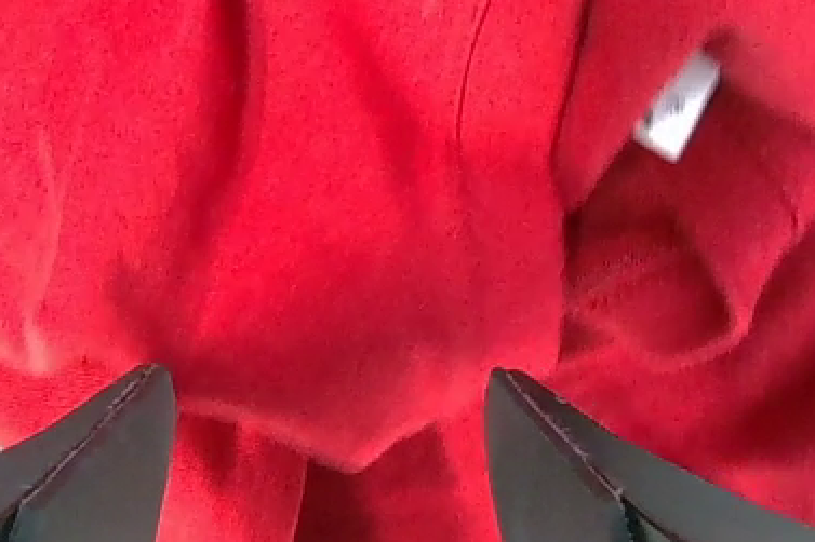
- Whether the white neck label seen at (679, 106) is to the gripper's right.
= Yes
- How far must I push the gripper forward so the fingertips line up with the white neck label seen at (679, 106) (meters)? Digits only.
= 0.026
